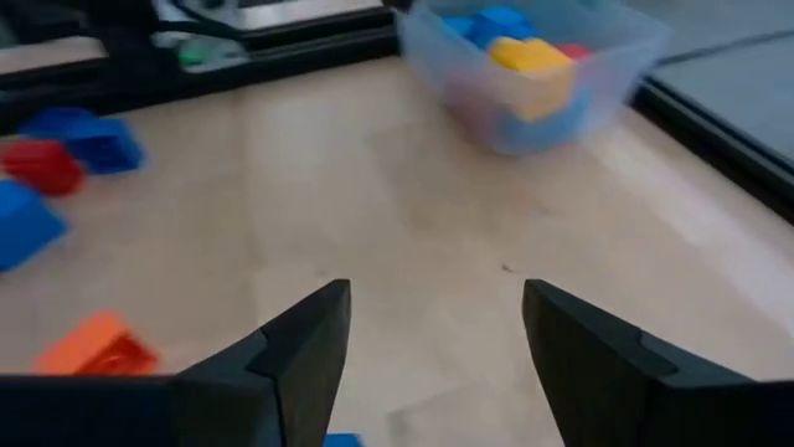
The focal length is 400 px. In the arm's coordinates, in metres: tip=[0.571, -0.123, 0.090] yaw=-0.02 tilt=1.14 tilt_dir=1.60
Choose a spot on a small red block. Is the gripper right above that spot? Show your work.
Small red block: at (37, 162)
Spot straight below the gripper: (442, 413)
Gap right in the picture ≈ -0.246 m
Gap up in the picture ≈ 0.141 m
Picture right, in the arm's axes = (cos(yaw), sin(yaw)) = (cos(-0.02), sin(-0.02)) = (1.000, -0.020)
Picture up, in the arm's axes = (-sin(yaw), cos(yaw)) = (0.020, 1.000)
Move = gap right × picture right + gap up × picture up = -0.246 × (1.000, -0.020) + 0.141 × (0.020, 1.000) = (-0.243, 0.146) m
New position = tip + move = (0.571, -0.123) + (-0.243, 0.146) = (0.328, 0.023) m
Distance to move = √((-0.243)² + 0.146²) = 0.283 m
Lined up (within 0.02 m)? 0.283 ≥ 0.02, so no
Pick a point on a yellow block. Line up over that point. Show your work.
Yellow block: at (539, 94)
Spot straight below the gripper: (442, 413)
Gap right in the picture ≈ 0.071 m
Gap up in the picture ≈ 0.164 m
Picture right, in the arm's axes = (cos(yaw), sin(yaw)) = (cos(-0.02), sin(-0.02)) = (1.000, -0.020)
Picture up, in the arm's axes = (-sin(yaw), cos(yaw)) = (0.020, 1.000)
Move = gap right × picture right + gap up × picture up = 0.071 × (1.000, -0.020) + 0.164 × (0.020, 1.000) = (0.074, 0.163) m
New position = tip + move = (0.571, -0.123) + (0.074, 0.163) = (0.645, 0.040) m
Distance to move = √(0.074² + 0.163²) = 0.179 m
Lined up to begin with (within 0.02 m)? 0.179 ≥ 0.02, so no
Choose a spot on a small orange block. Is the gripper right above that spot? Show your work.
Small orange block: at (101, 349)
Spot straight below the gripper: (442, 413)
Gap right in the picture ≈ -0.138 m
Gap up in the picture ≈ 0.014 m
Picture right, in the arm's axes = (cos(yaw), sin(yaw)) = (cos(-0.02), sin(-0.02)) = (1.000, -0.020)
Picture up, in the arm's axes = (-sin(yaw), cos(yaw)) = (0.020, 1.000)
Move = gap right × picture right + gap up × picture up = -0.138 × (1.000, -0.020) + 0.014 × (0.020, 1.000) = (-0.138, 0.017) m
New position = tip + move = (0.571, -0.123) + (-0.138, 0.017) = (0.433, -0.106) m
Distance to move = √((-0.138)² + 0.017²) = 0.139 m
Lined up (within 0.02 m)? 0.139 ≥ 0.02, so no
